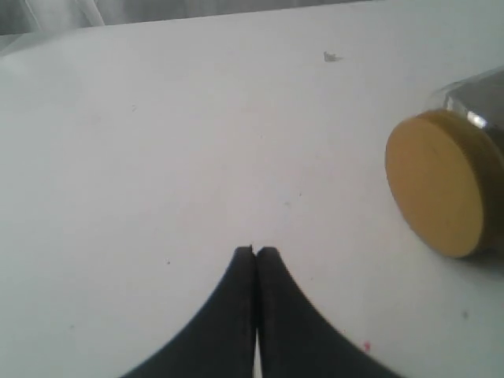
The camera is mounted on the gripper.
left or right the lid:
right
